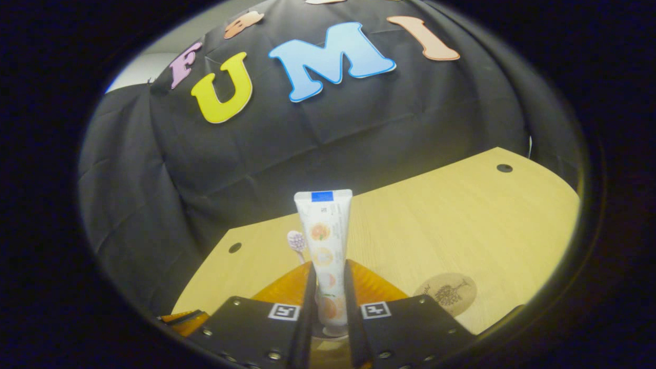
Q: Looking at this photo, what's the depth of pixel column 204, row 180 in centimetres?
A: 60.7cm
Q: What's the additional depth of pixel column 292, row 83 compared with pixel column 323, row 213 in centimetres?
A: 33.2cm
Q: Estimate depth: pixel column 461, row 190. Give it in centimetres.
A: 32.0cm
